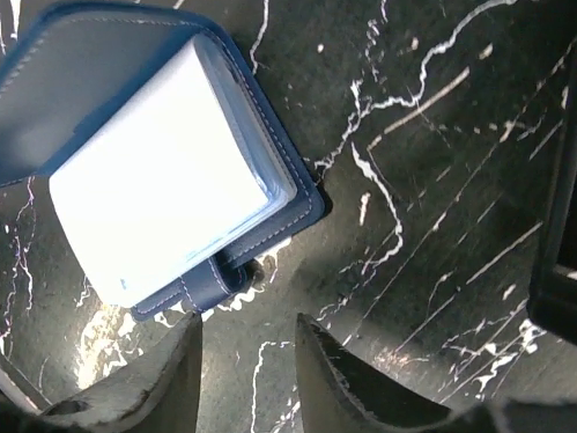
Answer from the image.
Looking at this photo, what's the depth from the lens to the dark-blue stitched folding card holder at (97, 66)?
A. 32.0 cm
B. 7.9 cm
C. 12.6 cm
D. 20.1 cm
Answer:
C.
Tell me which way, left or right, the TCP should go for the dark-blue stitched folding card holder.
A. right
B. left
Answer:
B.
